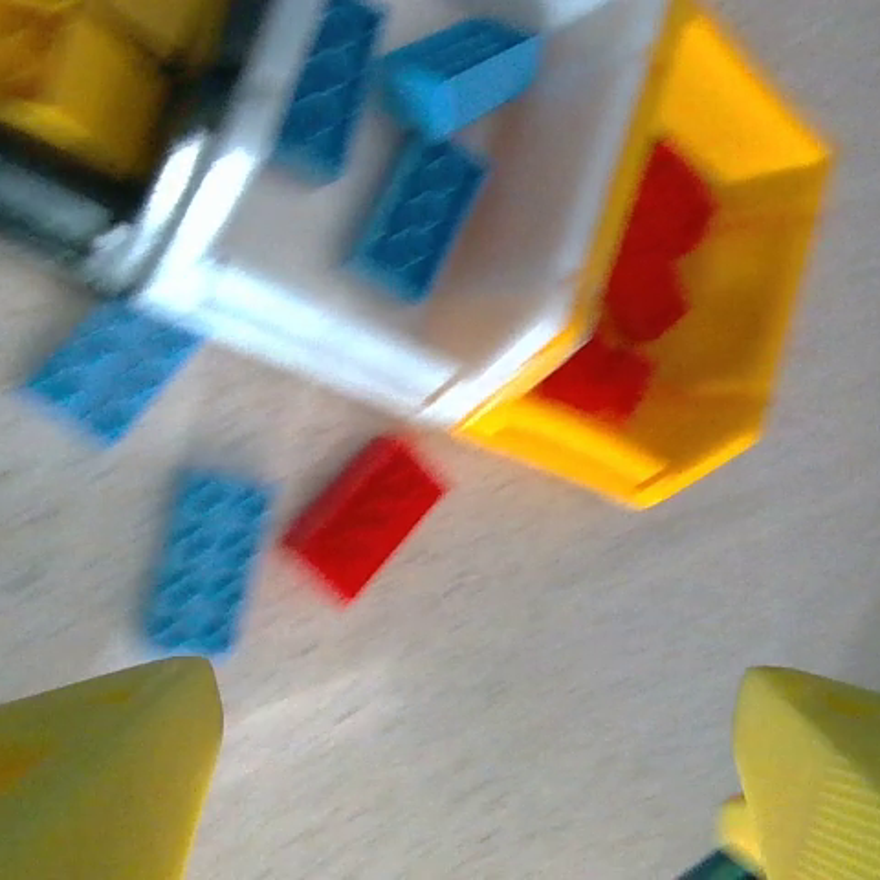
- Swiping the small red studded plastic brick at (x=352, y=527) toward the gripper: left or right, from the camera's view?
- Right.
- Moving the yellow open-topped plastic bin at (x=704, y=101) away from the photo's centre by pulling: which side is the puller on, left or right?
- Right.
